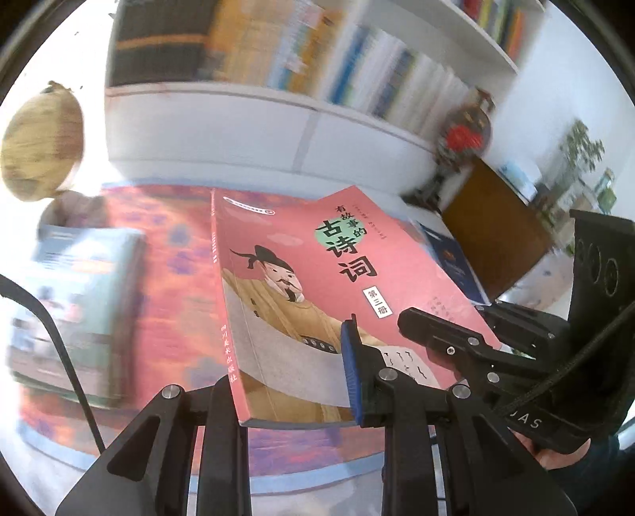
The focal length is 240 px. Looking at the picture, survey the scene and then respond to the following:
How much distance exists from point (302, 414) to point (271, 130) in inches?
20.96

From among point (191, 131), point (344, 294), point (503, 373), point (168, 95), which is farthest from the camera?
point (191, 131)

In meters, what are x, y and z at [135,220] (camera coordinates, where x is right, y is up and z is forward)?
(-0.285, 0.071, 0.306)

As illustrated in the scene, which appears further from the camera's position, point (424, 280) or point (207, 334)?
point (207, 334)

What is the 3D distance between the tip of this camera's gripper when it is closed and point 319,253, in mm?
72

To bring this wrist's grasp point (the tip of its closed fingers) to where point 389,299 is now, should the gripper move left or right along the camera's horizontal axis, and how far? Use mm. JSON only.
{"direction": "right", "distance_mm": 52}

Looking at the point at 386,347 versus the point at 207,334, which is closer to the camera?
the point at 386,347

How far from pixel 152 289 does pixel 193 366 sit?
0.113 meters

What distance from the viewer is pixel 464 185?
64.4cm

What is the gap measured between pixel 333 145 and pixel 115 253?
49.5 centimetres

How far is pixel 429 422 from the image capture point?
0.063m

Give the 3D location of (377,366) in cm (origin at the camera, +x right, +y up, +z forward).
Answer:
(2.5, -4.1, 8.9)

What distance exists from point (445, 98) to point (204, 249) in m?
0.680

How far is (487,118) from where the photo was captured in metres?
0.456

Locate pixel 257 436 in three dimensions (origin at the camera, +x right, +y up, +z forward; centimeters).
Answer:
(-5.9, -17.6, 20.0)

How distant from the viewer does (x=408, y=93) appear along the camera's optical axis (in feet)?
1.535

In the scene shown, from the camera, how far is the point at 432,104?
491 millimetres

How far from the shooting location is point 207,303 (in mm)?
277

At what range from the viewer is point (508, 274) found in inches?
19.33

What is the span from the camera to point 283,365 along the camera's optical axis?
0.280 ft

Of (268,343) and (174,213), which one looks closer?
(268,343)

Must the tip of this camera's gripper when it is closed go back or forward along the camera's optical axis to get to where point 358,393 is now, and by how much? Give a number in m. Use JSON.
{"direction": "back", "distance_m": 0.053}

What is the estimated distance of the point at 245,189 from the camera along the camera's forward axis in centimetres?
46.4

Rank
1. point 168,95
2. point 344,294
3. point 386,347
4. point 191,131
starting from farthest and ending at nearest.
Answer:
point 191,131 > point 168,95 > point 344,294 > point 386,347

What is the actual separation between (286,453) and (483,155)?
0.854 meters

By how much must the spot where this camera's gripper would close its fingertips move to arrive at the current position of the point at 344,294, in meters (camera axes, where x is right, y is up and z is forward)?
(0.020, 0.015, 0.032)

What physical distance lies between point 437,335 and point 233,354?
4.53 inches
